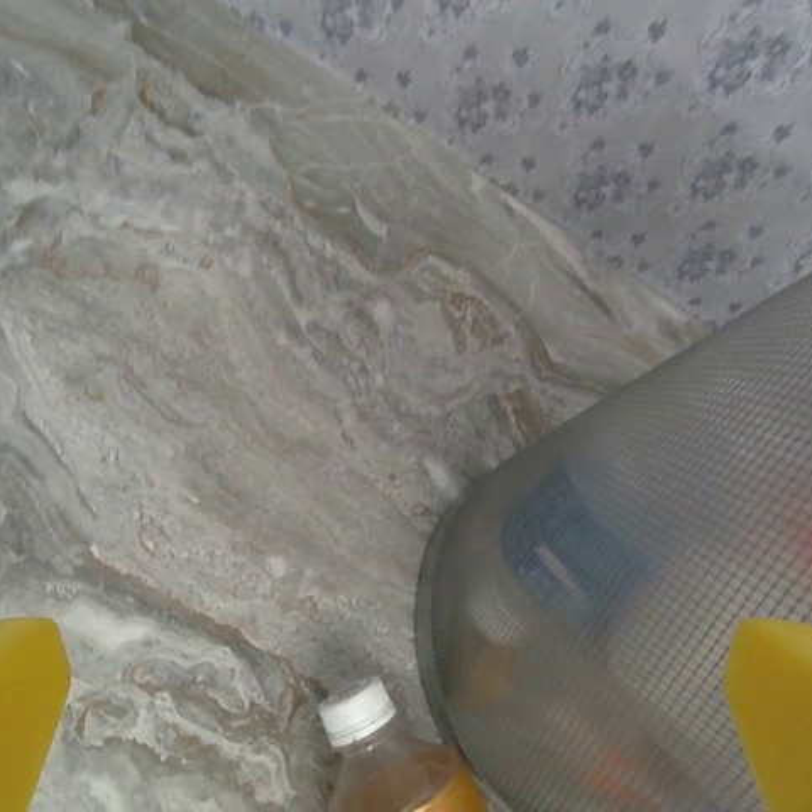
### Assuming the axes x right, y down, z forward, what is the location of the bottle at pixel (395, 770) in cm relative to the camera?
0.4, 15.0, 27.1

